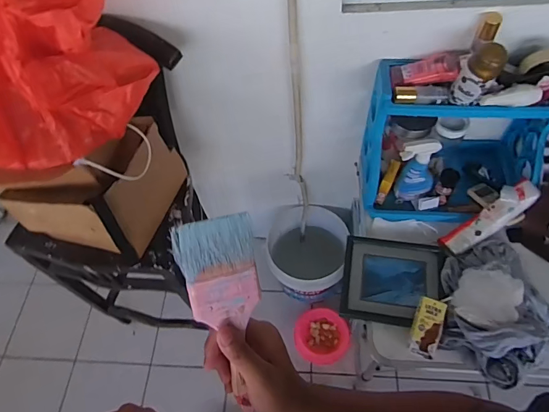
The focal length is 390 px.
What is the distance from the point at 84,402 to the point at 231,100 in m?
1.29

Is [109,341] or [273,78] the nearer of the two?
[273,78]

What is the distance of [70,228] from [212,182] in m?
0.61

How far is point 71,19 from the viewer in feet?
2.01

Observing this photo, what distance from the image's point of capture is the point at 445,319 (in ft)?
2.83

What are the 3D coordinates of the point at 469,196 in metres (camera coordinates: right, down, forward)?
(0.518, -0.025, 1.051)

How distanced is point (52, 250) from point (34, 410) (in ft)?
3.20

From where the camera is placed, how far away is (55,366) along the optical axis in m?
1.61

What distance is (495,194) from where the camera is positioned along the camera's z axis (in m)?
1.02

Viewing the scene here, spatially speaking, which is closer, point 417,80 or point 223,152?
point 417,80

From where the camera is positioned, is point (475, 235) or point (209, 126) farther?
point (209, 126)

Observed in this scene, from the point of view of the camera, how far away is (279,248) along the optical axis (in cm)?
158.8

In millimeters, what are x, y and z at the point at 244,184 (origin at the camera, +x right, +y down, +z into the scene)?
(-107, -74, 1389)

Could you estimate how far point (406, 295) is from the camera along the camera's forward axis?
91.8 centimetres

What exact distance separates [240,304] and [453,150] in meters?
0.93

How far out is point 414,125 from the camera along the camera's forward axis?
92.6 centimetres

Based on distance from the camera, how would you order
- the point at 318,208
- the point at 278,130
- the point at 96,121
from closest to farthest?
the point at 96,121
the point at 278,130
the point at 318,208

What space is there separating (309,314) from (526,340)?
899 mm

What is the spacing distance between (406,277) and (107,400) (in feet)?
4.17

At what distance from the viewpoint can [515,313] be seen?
833mm

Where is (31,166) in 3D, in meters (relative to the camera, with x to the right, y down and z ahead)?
(-0.442, -0.072, 0.721)

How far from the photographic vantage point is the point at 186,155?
1.30m

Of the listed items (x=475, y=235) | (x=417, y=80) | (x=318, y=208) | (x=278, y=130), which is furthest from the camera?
(x=318, y=208)
